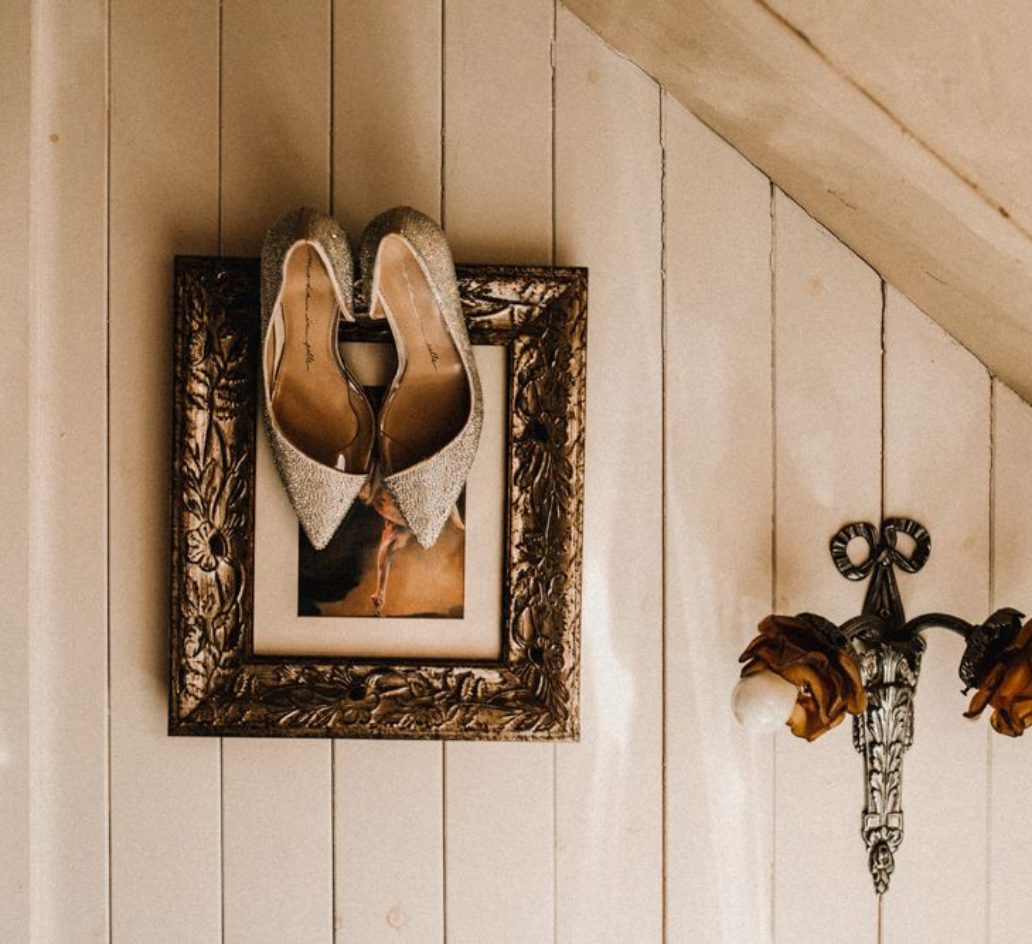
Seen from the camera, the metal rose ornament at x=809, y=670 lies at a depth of 948 millimeters.
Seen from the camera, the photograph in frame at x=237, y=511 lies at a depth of 1039 millimeters.
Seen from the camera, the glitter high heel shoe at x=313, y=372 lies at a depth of 1023 millimeters.
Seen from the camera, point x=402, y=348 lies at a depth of 1018 millimeters.
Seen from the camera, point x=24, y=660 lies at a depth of 1029 millimeters.
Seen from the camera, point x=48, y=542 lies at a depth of 1053 millimeters.
